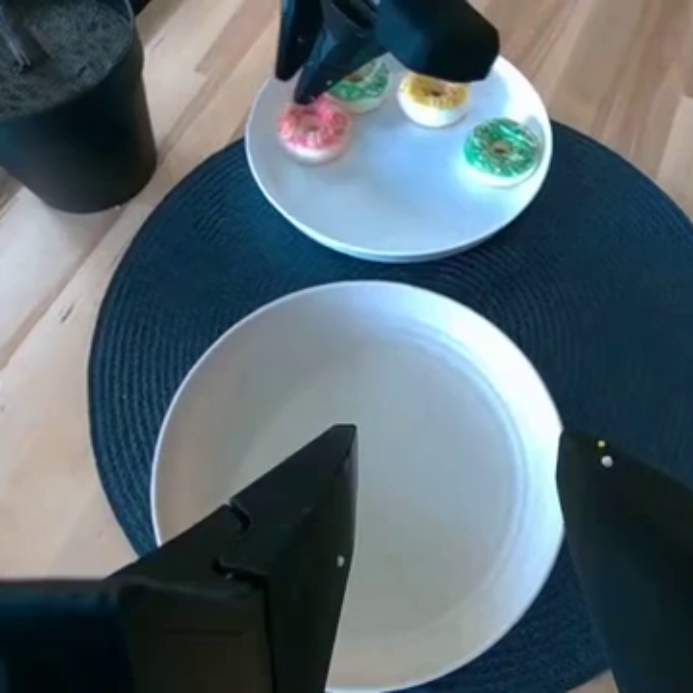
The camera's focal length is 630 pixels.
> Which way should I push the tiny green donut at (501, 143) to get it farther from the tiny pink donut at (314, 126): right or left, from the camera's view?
right
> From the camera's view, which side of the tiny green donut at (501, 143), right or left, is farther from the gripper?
right
